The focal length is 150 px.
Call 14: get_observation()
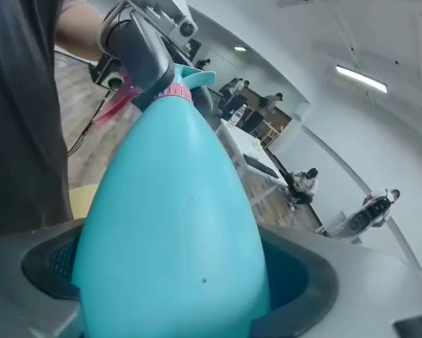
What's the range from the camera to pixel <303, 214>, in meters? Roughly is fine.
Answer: 4.1
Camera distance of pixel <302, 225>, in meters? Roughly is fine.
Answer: 3.6
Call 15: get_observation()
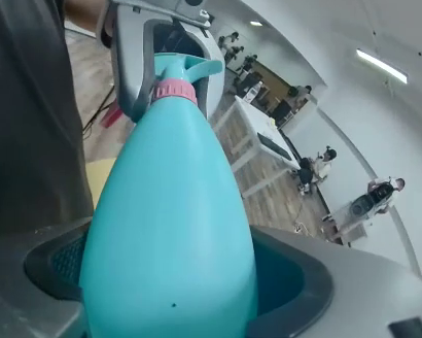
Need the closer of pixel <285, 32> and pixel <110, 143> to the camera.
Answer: pixel <110, 143>
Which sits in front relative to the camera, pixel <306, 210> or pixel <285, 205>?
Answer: pixel <285, 205>
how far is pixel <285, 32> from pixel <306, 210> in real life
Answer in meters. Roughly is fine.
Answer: 4.6
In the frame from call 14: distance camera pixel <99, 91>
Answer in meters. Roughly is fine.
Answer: 2.3
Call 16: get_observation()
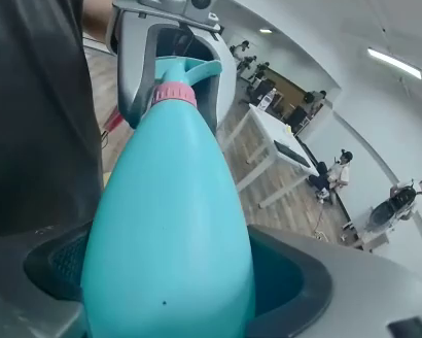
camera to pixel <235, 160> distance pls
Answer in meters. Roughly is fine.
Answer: 2.7
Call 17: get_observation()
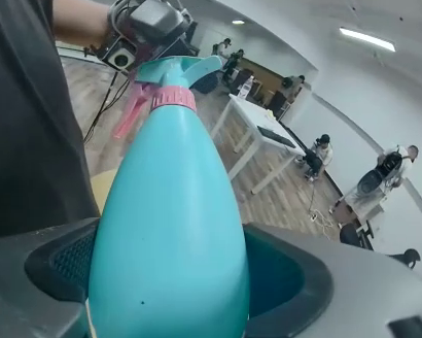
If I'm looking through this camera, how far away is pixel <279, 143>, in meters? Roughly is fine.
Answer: 1.5
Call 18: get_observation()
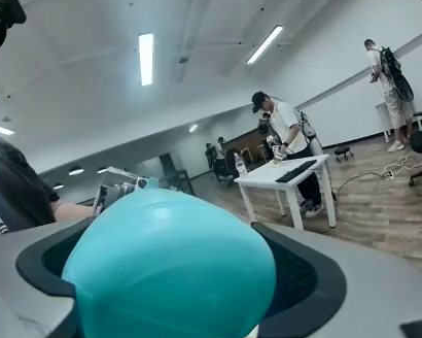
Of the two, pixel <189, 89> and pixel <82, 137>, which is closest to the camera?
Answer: pixel <82, 137>
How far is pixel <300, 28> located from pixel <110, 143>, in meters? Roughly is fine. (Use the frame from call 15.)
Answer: 5.5
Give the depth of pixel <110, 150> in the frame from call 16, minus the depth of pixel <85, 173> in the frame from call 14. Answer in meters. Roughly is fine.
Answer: 0.2
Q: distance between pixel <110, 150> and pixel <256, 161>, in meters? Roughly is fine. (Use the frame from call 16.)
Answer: 2.5
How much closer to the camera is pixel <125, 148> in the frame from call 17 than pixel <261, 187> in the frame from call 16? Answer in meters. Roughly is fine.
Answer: 0.9
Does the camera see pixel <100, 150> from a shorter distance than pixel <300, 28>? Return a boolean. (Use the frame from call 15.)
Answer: true
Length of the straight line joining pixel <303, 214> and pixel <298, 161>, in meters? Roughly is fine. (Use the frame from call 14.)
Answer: 2.1
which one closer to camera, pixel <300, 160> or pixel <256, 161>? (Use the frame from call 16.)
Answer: pixel <300, 160>
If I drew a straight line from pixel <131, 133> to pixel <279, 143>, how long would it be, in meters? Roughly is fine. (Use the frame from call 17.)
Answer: 1.7
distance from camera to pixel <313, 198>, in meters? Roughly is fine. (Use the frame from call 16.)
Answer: 3.4
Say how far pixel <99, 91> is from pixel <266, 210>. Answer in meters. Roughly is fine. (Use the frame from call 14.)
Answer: 4.0
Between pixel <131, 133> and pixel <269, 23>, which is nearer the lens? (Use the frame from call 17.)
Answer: pixel <131, 133>
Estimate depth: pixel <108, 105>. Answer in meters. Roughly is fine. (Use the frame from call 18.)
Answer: 3.7
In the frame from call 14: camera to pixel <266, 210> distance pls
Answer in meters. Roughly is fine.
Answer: 3.0
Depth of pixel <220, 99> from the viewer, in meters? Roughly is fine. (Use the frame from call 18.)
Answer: 5.2
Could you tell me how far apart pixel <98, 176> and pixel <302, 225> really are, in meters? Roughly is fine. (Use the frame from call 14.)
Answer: 4.2
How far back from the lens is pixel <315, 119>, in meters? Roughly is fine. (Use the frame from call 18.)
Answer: 4.7
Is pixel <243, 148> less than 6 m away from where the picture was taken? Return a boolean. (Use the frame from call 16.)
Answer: true
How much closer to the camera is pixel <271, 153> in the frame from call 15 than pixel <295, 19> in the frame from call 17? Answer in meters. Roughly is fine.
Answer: 1.7
